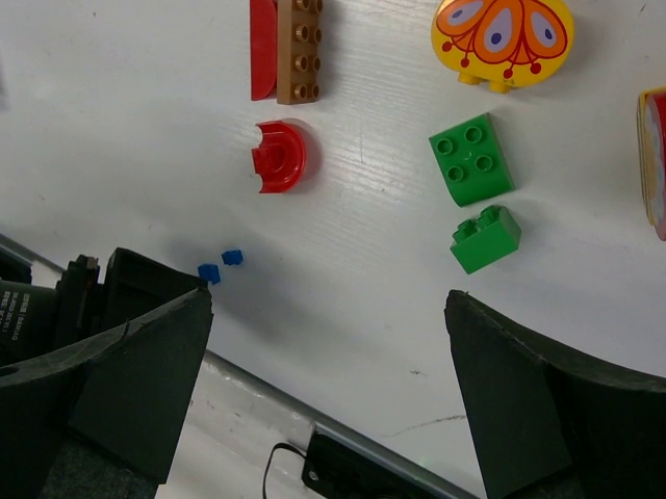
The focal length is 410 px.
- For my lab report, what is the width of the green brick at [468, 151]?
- 32 mm
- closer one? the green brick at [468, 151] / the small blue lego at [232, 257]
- The green brick
